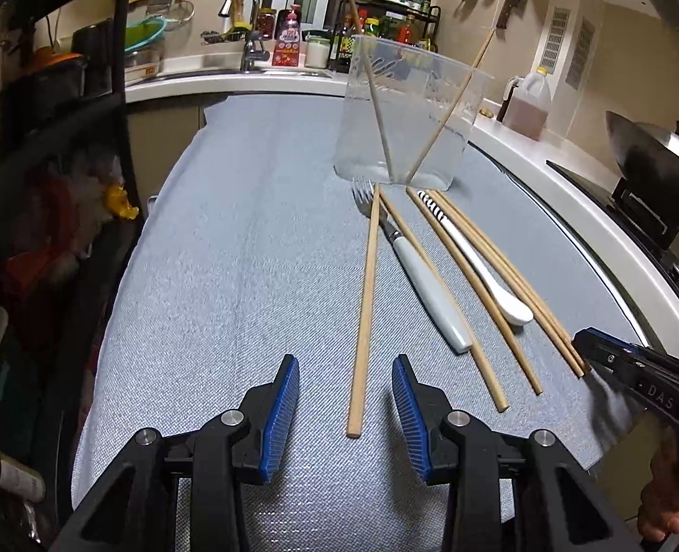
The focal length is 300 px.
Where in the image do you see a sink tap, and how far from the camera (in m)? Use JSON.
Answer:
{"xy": [254, 55], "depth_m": 0.839}

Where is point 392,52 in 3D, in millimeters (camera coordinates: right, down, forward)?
(47, -204, 212)

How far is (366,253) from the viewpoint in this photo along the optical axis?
215mm

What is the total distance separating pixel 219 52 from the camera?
902 mm

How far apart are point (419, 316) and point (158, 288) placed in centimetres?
16.4

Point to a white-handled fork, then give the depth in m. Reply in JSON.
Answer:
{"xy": [423, 287], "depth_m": 0.187}

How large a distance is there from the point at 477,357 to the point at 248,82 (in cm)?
74.9

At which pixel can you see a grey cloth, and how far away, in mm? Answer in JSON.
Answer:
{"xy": [250, 263], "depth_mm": 187}

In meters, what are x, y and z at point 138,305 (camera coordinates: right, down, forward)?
(-0.119, 0.017, 0.146)

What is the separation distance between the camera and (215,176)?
0.892 feet

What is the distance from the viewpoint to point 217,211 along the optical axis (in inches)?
8.91

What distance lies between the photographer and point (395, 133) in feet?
0.925

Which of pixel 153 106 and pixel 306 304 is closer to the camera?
pixel 306 304

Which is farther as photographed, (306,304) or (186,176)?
(186,176)

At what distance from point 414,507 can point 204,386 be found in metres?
0.109

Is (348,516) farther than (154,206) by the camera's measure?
No

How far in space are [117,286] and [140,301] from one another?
2.090 ft

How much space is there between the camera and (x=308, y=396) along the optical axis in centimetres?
12.9

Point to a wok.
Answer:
[659, 157]

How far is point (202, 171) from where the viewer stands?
278 millimetres

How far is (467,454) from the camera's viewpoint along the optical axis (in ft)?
0.197

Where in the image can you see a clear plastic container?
[399, 118]

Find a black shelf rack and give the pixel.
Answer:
(59,123)
